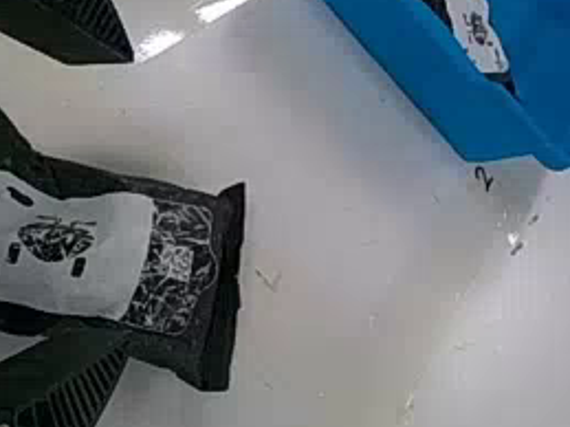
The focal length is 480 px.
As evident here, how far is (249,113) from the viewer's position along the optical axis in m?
0.278

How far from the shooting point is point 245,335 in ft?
0.786

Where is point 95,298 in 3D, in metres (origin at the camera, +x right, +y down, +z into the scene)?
(-0.069, 0.031, 0.180)

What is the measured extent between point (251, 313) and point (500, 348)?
175 mm

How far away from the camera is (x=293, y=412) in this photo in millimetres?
239

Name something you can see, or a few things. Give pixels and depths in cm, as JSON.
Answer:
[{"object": "black packet", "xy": [53, 241], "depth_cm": 17.7}]

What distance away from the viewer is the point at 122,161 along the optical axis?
0.781 ft

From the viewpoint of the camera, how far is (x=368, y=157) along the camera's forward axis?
1.008 feet

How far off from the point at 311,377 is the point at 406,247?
10.2 cm

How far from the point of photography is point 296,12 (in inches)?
12.46

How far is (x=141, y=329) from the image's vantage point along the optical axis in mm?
190

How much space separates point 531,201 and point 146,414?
0.313m

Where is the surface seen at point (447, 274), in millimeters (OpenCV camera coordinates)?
(106, 39, 308)

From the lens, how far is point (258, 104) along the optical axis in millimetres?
282

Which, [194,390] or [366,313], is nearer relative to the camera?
[194,390]

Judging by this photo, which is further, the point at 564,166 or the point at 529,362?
the point at 529,362

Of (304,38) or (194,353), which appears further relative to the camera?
(304,38)

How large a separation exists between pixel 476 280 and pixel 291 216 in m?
0.140
